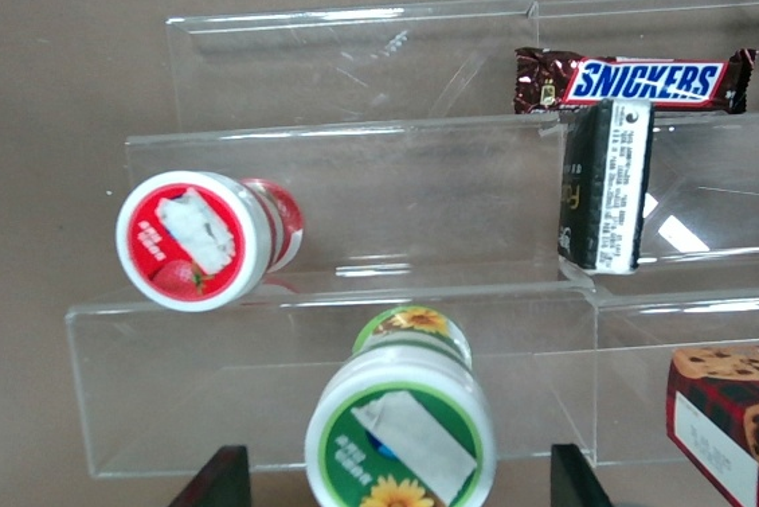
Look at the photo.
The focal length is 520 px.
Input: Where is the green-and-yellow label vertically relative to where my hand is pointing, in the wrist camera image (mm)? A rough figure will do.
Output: 6 up
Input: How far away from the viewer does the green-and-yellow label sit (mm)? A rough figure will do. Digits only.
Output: 143
